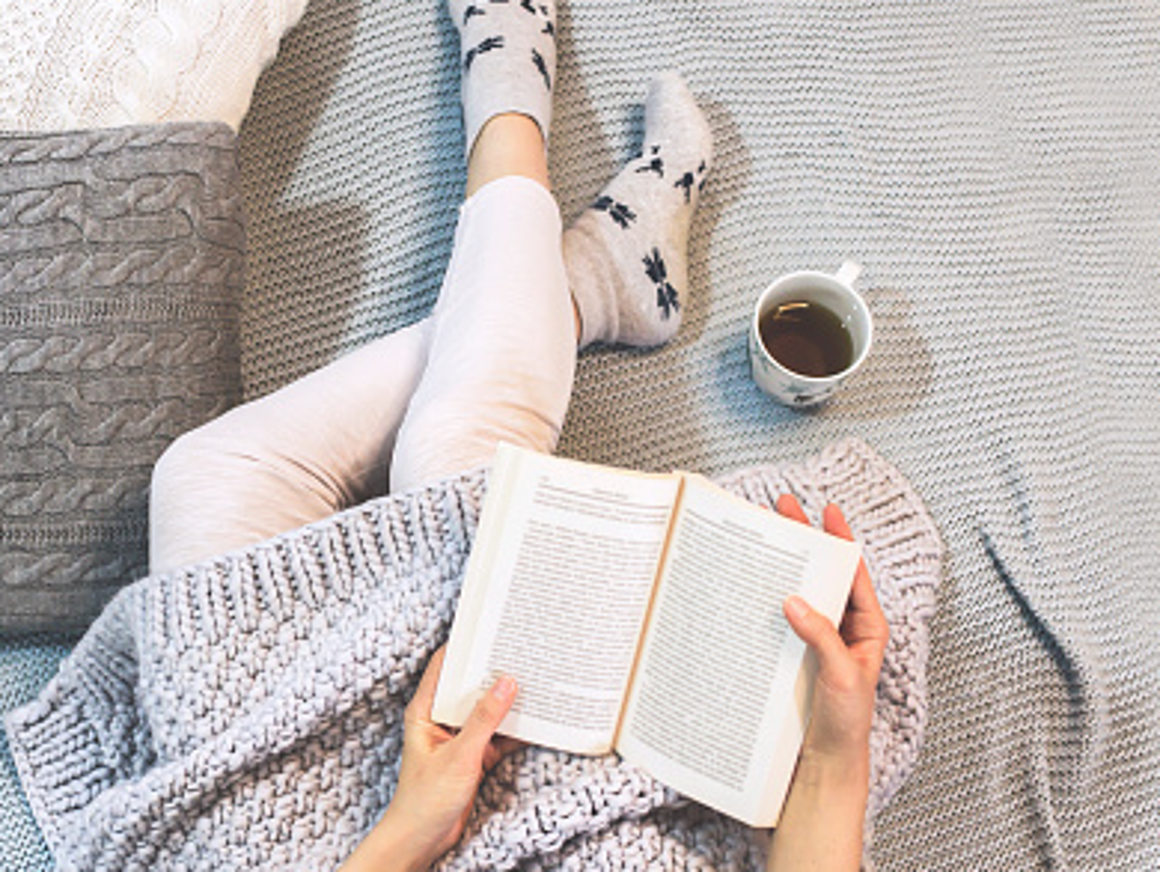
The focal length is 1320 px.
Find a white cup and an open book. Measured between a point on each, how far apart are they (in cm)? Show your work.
White cup: at (825, 299), depth ≈ 101.7 cm
Open book: at (643, 623), depth ≈ 84.2 cm
Offset in the image plane ≈ 26.7 cm
Depth offset = 101.7 − 84.2 = 17.5 cm
Straight-line distance = √(offset in the image plane² + depth offset²) = √(26.7² + 17.5²) = 31.9 cm
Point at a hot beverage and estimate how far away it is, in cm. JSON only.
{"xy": [807, 337], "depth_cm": 103.2}
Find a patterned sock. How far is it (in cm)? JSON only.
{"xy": [643, 227], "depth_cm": 106.6}
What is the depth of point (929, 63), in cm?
113.1
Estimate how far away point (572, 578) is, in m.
0.833
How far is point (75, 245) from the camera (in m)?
0.906
